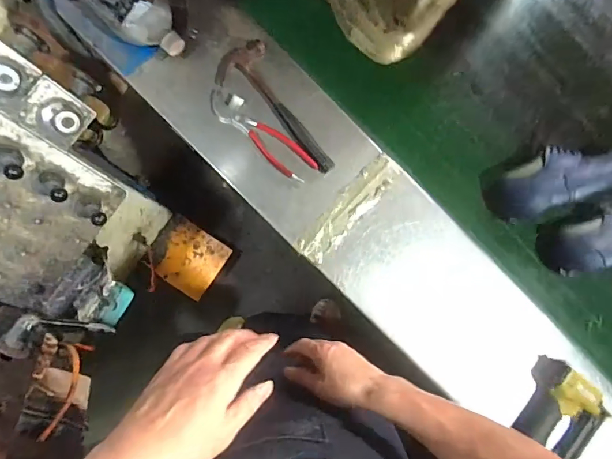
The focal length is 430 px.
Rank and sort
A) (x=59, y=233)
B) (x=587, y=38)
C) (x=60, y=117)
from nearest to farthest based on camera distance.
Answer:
(x=60, y=117)
(x=59, y=233)
(x=587, y=38)

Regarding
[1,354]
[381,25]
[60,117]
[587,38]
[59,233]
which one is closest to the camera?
[381,25]

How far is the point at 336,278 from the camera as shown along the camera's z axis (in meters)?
0.706

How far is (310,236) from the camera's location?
0.698 meters

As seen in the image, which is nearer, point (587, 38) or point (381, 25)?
point (381, 25)

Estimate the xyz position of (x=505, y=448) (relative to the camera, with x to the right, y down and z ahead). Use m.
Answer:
(0.194, 0.213, 0.403)

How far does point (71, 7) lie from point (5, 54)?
0.150m

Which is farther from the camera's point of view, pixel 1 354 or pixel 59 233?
pixel 59 233

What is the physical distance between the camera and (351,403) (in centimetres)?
49.0

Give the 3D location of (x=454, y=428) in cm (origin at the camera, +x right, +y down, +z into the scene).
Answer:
(15.2, 20.3, 42.8)

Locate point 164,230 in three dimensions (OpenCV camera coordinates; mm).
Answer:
(-439, 2, 1356)

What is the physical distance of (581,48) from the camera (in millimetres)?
773

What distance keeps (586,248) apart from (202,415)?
0.725 m

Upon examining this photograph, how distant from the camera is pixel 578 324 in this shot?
80.9 cm

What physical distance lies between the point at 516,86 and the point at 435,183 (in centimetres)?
24.5

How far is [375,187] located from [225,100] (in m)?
0.285

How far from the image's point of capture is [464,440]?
1.371 feet

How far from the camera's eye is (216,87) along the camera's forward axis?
0.708m

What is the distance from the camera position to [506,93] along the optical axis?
0.805 m

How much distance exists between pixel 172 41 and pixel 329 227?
0.370 metres

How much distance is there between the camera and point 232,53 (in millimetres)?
696

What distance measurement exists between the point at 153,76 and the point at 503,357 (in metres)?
0.761
